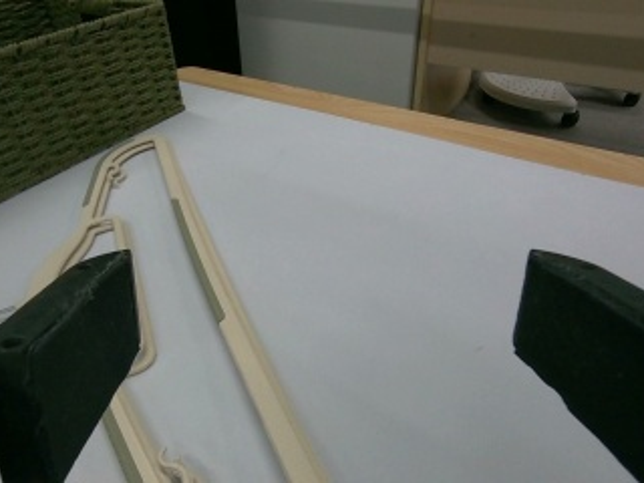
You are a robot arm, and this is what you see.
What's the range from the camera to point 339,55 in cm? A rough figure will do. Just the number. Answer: 154
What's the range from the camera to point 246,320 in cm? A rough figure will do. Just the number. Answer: 27
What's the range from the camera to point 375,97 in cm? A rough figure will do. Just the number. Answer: 158
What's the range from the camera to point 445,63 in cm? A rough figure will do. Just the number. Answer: 144
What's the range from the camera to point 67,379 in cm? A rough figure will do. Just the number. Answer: 7
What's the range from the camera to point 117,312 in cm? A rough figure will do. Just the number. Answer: 8
